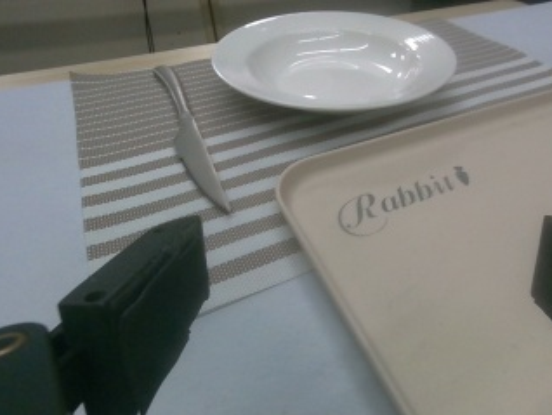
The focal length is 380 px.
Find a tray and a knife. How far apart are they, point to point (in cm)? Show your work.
Tray: pixel (504, 226), depth ≈ 22.0 cm
Knife: pixel (193, 148), depth ≈ 26.7 cm
Gap across the image ≈ 20.7 cm
Depth gap = 26.7 - 22.0 = 4.7 cm
Total distance = √(gap across the image² + depth gap²) = √(20.7² + 4.7²) = 21.2 cm
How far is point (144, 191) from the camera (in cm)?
23.5
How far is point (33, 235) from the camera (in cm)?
20.5
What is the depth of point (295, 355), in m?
0.163
